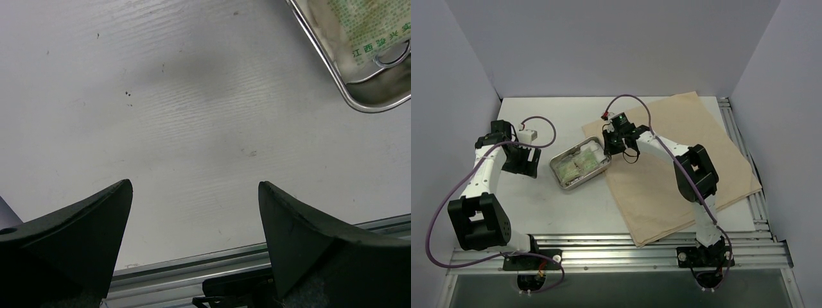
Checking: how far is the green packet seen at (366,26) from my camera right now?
I'd estimate 19.3 centimeters.

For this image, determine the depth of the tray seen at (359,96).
I'd estimate 21.3 centimeters.

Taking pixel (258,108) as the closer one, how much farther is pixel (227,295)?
About 14.5 centimeters.

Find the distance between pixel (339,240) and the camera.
Somewhere near 6.4 centimeters.

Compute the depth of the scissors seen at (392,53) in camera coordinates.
Roughly 21.0 centimeters from the viewpoint.

